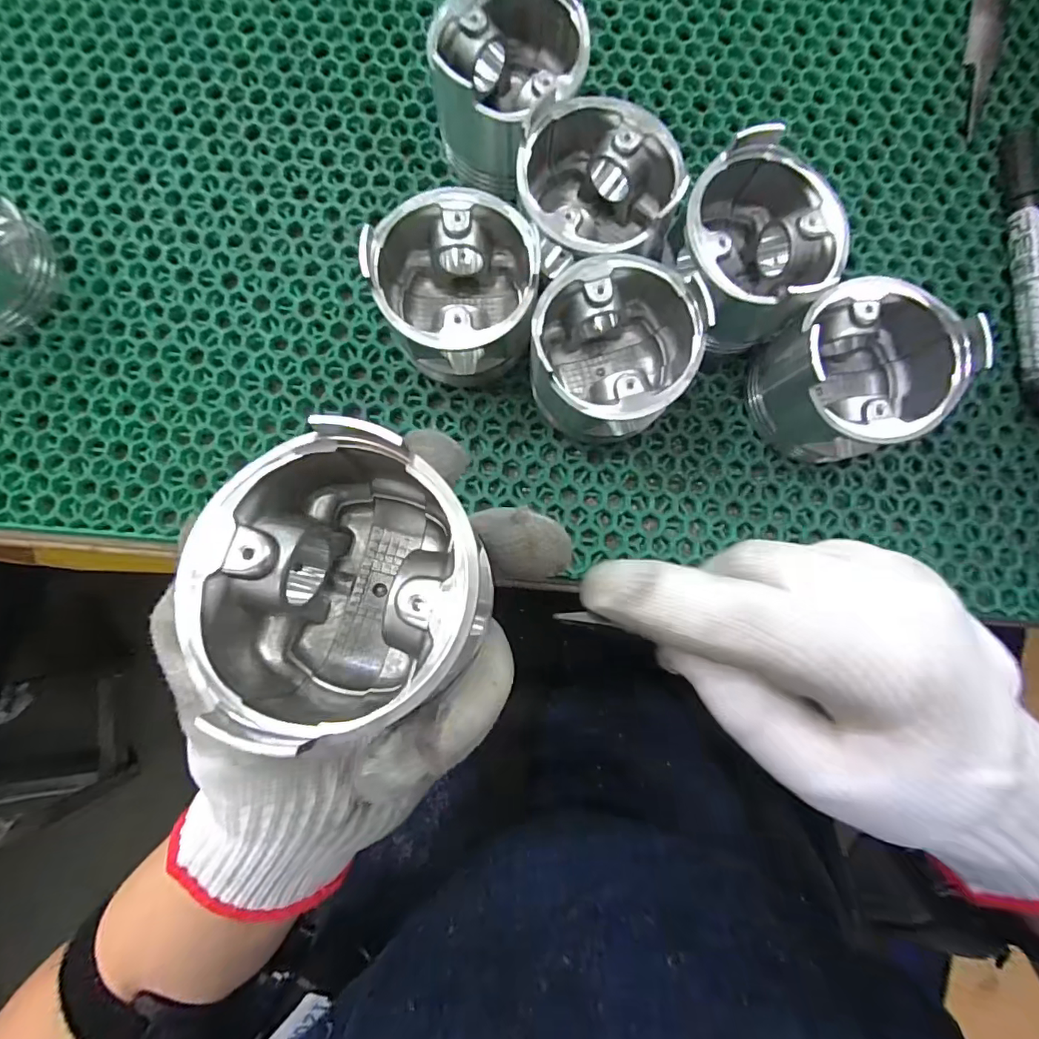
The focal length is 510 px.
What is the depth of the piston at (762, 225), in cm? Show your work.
Edges: (706, 340), (849, 229)
Actual span ~ 8.2 cm
Span in pixels = sqrt((849 - 706)**2 + (340 - 229)**2) = 181 px
Depth = focal length * actual span / span in pixels = 510 * 8.2 / 181 = 23.1 cm
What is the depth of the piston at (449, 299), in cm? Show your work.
Edges: (449, 187), (449, 386)
Actual span ~ 9.1 cm
Span in pixels = 386 - 187 = 199 px
Depth = focal length * actual span / span in pixels = 510 * 9.1 / 199 = 23.3 cm
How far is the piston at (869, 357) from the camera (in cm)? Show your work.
Edges: (750, 366), (990, 366)
Actual span ~ 10.8 cm
Span in pixels = 990 - 750 = 240 px
Depth = focal length * actual span / span in pixels = 510 * 10.8 / 240 = 22.9 cm
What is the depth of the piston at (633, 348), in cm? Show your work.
Edges: (621, 254), (621, 440)
Actual span ~ 8.5 cm
Span in pixels = 440 - 254 = 186 px
Depth = focal length * actual span / span in pixels = 510 * 8.5 / 186 = 23.3 cm
